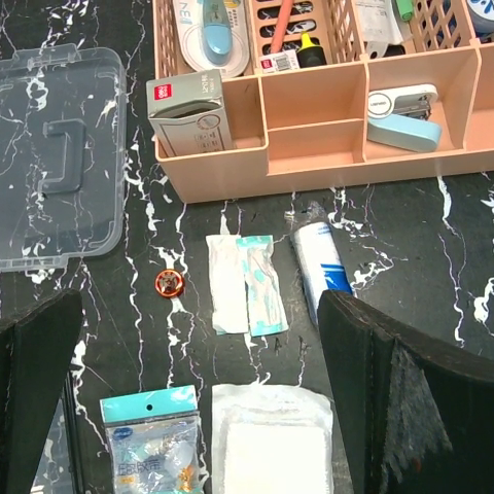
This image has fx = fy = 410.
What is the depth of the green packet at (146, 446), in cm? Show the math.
True size ≈ 7.1 cm
Edges: (111, 452), (197, 439)
Size in the image = √((197 − 111)² + (452 − 439)²) = 87 px
Depth = focal length × true size ÷ size in the image = 410 × 7.1 ÷ 87 = 33.5 cm
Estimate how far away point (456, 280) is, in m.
0.338
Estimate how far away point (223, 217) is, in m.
0.378
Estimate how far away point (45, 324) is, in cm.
11.6
